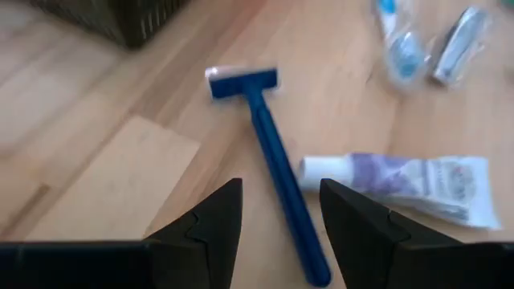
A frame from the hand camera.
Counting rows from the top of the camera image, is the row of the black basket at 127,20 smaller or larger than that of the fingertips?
smaller
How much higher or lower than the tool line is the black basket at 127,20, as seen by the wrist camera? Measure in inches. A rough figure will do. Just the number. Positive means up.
3
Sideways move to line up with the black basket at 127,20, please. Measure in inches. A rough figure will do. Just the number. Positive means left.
3
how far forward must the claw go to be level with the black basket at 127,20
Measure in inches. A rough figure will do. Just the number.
2
